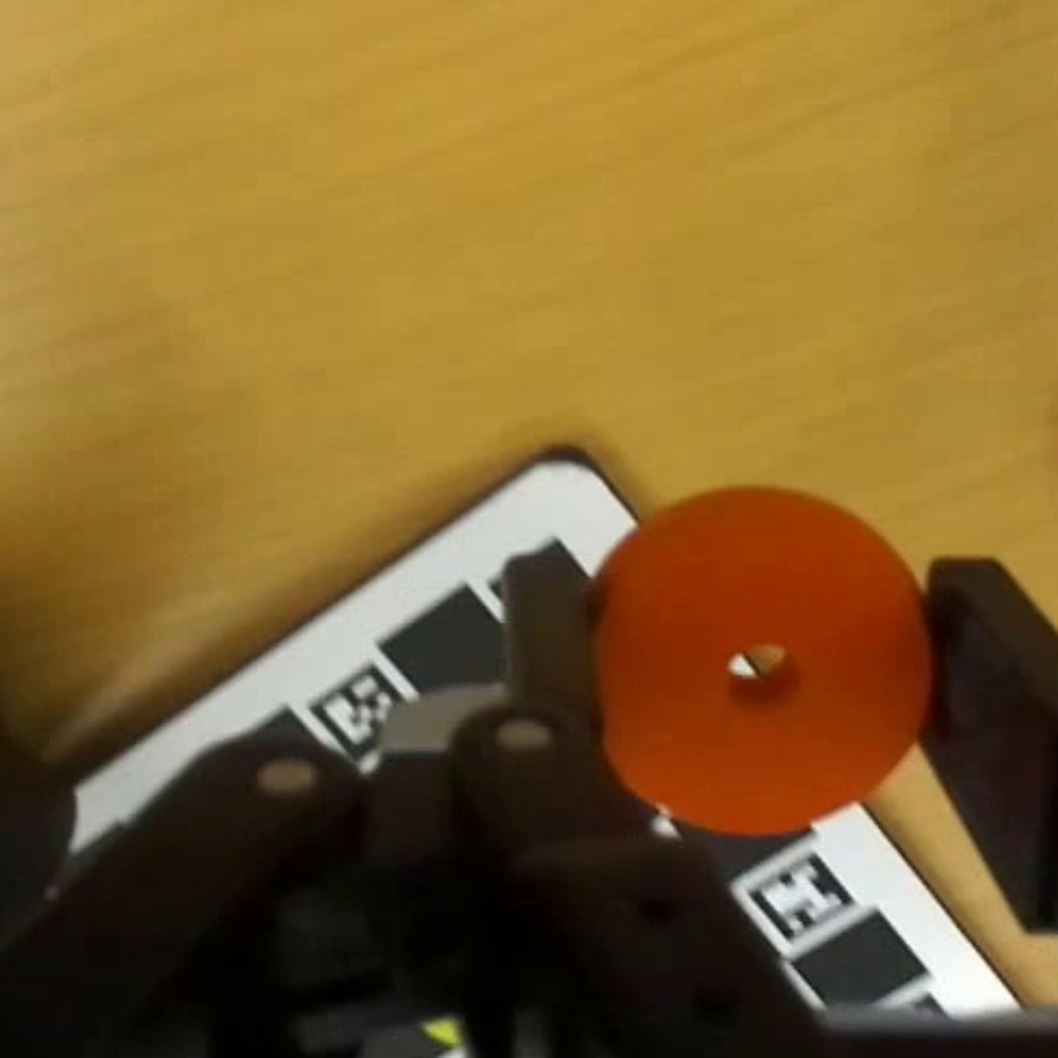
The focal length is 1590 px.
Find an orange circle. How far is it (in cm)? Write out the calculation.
Location: (704, 576)
Edge pixels: (741, 485), (785, 835)
Apparent size = √((785 - 741)² + (835 - 485)²) = 353 px
True size ≈ 3.7 cm
Depth = focal length × true size / apparent size = 1590 × 3.7 / 353 = 16.7 cm
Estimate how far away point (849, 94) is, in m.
0.245
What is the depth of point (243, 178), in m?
0.257
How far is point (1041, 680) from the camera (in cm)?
13.8
